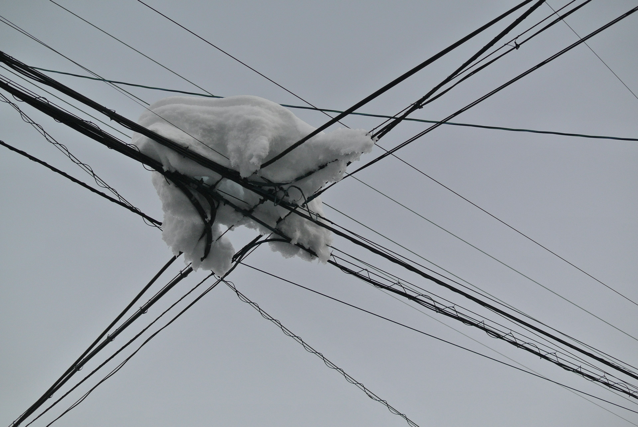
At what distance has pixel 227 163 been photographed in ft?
13.0

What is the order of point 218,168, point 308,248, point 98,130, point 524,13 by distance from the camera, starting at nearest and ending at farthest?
1. point 524,13
2. point 98,130
3. point 218,168
4. point 308,248

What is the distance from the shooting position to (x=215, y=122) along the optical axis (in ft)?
13.2

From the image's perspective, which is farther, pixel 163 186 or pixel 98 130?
pixel 163 186

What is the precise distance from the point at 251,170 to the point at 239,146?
276mm

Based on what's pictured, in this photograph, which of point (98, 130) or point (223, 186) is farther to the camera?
point (223, 186)

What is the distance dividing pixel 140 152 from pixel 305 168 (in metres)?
1.62

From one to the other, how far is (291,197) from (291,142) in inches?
22.5

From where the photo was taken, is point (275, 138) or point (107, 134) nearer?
point (107, 134)

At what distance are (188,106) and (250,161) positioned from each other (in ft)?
3.57

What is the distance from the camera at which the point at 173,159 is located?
12.5 feet

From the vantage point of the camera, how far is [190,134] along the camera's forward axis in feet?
13.0

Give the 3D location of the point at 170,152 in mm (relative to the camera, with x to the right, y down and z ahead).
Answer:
(-1455, -598, 3791)

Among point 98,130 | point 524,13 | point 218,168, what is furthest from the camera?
point 218,168

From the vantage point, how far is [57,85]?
9.61 feet

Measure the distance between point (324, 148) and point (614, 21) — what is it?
2.35 metres

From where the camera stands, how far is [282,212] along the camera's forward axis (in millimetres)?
4406

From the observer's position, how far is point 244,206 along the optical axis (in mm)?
4352

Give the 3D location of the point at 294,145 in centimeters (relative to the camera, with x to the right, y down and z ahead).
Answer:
(-23, -65, 371)

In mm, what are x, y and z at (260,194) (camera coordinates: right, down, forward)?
(-602, -192, 3949)

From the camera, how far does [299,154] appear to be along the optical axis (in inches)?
156

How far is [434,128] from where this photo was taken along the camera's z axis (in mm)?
3383

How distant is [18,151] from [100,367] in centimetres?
275
